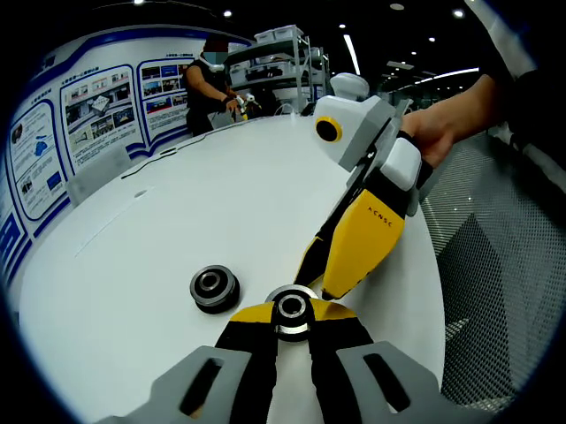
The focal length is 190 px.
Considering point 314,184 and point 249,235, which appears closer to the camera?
point 249,235

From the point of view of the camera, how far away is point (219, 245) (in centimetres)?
20.8

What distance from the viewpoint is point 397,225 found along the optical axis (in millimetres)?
75

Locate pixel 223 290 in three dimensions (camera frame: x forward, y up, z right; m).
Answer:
(0.137, -0.059, -0.052)

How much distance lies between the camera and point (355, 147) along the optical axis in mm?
154

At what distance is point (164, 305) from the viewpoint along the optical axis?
0.456 ft

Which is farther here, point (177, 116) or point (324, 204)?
point (177, 116)

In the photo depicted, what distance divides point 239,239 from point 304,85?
312.0cm

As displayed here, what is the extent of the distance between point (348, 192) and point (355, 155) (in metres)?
0.036

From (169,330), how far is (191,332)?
0.024 meters

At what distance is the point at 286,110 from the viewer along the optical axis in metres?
2.287

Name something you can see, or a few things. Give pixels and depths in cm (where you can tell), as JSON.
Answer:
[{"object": "metal wheel", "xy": [292, 311], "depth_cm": 12.2}, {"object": "person", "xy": [213, 79]}]

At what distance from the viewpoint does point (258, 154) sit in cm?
49.4

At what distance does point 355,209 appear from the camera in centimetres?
7.8

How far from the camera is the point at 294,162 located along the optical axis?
40.8cm

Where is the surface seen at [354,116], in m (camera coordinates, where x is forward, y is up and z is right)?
(0.132, 0.083, 0.054)

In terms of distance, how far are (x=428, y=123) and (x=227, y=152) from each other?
55.8cm

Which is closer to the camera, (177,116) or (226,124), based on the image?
(226,124)
